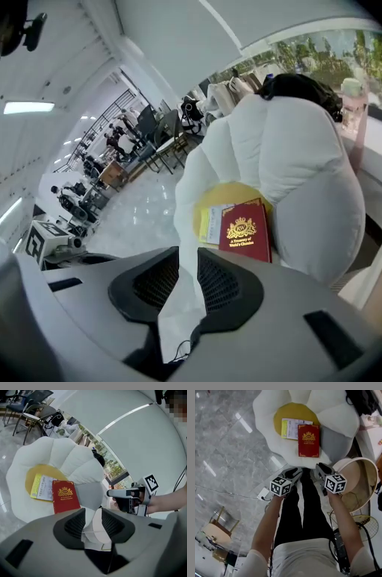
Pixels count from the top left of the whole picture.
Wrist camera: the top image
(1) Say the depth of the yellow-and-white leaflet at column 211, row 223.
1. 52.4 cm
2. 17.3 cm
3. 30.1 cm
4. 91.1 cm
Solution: 1. 52.4 cm
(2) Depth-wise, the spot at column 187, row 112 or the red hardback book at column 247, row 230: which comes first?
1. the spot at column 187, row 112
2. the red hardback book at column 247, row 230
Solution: 2. the red hardback book at column 247, row 230
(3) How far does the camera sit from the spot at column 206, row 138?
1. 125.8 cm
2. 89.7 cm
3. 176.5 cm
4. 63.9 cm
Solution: 4. 63.9 cm
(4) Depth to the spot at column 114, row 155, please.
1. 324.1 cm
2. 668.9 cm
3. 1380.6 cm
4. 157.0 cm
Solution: 1. 324.1 cm
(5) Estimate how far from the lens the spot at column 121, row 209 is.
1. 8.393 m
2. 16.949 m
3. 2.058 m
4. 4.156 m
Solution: 3. 2.058 m
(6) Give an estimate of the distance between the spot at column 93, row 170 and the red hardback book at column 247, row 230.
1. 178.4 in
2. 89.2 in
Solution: 1. 178.4 in
